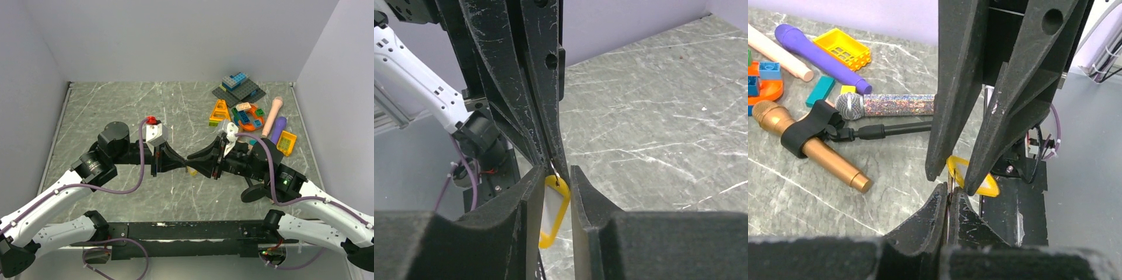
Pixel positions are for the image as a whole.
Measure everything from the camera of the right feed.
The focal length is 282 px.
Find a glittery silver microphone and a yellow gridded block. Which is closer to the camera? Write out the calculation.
Glittery silver microphone: pixel (887, 104), depth ≈ 52.0 cm
Yellow gridded block: pixel (842, 49), depth ≈ 60.0 cm
Compare the depths: 52.0 < 60.0
Closer: glittery silver microphone
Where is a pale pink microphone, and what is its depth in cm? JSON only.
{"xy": [760, 44], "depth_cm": 54.4}
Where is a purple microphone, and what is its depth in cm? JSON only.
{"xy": [822, 57], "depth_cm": 55.6}
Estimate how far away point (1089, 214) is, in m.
0.52
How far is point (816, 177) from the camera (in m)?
0.46
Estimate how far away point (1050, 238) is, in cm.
47.4
